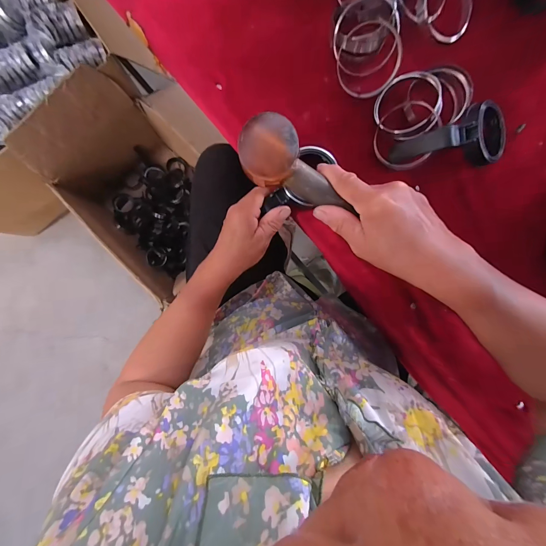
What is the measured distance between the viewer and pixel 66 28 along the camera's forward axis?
736 mm

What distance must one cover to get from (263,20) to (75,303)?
3.987 ft

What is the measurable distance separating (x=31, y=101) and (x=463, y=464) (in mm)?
1079

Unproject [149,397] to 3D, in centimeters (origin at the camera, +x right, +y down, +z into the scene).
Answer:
(-12.0, 12.1, 27.0)

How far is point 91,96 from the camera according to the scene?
0.709 meters

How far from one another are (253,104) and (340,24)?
12.8 cm

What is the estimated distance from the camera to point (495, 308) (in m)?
0.235

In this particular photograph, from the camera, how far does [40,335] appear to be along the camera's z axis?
43.67 inches

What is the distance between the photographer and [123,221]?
1.038 meters

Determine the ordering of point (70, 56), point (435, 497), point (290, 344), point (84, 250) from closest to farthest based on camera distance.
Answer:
point (435, 497), point (290, 344), point (70, 56), point (84, 250)

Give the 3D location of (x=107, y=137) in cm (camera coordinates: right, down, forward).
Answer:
(-49.7, -40.7, 83.6)

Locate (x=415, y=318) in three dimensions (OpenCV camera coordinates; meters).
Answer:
(0.182, 0.058, 0.355)

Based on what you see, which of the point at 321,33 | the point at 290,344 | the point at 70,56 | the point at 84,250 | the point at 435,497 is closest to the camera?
the point at 435,497

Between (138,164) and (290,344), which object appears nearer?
(290,344)

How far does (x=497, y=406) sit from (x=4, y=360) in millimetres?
1640

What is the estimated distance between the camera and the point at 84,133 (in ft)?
2.525

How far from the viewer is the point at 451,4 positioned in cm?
34.9

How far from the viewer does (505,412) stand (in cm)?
36.1

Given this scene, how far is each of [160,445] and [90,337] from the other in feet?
3.768

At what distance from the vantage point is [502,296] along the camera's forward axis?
9.16 inches

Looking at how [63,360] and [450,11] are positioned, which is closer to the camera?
[450,11]

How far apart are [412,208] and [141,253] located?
95.0 cm

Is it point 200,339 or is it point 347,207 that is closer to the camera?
point 347,207
